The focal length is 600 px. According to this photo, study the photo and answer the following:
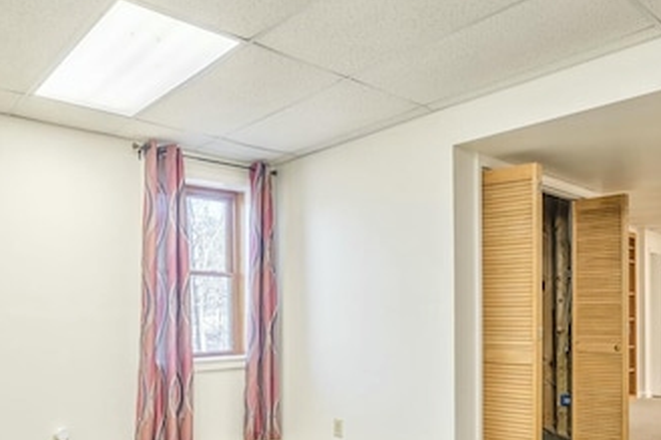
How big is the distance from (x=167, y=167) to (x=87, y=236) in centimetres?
71

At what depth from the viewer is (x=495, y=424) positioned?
364 centimetres

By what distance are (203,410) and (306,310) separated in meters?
1.06

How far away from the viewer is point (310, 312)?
4.43 meters

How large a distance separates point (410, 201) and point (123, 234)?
190cm

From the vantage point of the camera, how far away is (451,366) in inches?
137

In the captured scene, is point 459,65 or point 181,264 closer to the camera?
point 459,65

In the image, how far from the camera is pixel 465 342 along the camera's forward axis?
3.58 m

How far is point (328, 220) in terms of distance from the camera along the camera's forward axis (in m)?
4.37

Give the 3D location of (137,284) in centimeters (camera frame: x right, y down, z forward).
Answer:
(-131, 44, 398)

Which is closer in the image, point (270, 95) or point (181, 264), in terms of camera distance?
point (270, 95)

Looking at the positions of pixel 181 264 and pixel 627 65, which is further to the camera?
pixel 181 264

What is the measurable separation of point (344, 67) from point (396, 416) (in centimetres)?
212

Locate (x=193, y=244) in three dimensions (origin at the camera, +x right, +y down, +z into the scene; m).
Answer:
(-1.04, 0.19, 4.53)

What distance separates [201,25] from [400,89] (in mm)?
1174

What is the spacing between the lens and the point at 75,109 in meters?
3.52

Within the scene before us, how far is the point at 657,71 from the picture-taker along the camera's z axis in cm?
278

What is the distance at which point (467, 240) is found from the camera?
12.0 ft

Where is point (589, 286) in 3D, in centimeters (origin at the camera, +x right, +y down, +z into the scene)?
(206, 55, 489)

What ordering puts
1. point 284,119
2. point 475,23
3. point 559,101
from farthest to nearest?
point 284,119 → point 559,101 → point 475,23

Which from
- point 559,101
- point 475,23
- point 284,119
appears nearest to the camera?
point 475,23

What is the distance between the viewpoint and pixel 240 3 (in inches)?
94.7

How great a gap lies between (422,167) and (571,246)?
7.22 feet
